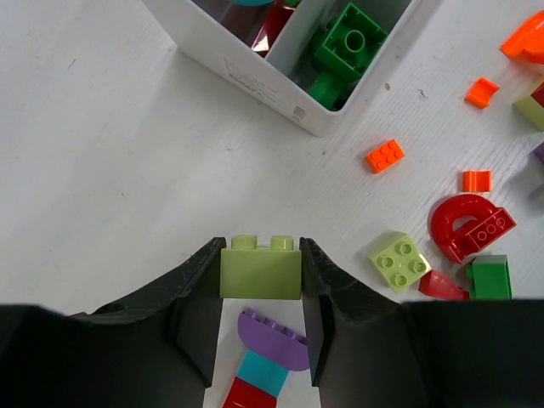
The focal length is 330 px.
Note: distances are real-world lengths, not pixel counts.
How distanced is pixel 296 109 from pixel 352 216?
0.308 feet

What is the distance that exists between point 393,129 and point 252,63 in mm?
131

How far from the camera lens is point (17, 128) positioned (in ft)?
0.885

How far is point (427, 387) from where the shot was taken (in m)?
0.032

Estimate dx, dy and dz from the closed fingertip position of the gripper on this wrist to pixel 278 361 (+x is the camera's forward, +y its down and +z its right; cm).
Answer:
(7.5, 8.7, 0.9)

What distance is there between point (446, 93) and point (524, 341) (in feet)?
0.877

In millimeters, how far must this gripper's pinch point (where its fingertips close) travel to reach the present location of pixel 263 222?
111

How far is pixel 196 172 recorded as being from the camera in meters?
0.263

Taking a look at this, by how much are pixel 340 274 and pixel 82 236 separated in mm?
243

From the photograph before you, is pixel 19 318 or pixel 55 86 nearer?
pixel 19 318

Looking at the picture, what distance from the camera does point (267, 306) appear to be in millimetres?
259

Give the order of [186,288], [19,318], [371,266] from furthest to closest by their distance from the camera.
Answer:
[371,266] → [186,288] → [19,318]

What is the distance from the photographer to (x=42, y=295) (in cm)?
26.8

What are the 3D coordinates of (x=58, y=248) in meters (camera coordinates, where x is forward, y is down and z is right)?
(0.268, 0.032, -0.176)

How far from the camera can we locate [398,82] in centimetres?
25.5

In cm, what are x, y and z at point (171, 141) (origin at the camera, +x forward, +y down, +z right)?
(26.4, -5.3, -8.2)

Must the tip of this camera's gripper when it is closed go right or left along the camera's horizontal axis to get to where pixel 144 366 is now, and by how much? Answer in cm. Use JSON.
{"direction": "left", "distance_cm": 1.7}

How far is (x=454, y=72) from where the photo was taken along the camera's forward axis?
25.3 centimetres

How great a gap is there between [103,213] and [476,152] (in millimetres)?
296

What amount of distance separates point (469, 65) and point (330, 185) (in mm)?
141

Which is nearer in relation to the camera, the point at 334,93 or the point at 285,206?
the point at 334,93

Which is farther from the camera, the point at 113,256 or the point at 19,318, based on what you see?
the point at 113,256

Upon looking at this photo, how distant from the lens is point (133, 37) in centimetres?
26.5

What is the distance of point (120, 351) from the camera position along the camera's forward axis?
0.166ft

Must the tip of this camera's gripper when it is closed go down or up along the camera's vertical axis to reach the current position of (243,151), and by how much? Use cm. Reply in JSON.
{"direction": "up", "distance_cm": 6.1}

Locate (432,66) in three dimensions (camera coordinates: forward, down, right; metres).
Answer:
(0.254, -0.109, 0.122)

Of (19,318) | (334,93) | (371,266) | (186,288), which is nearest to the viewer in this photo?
(19,318)
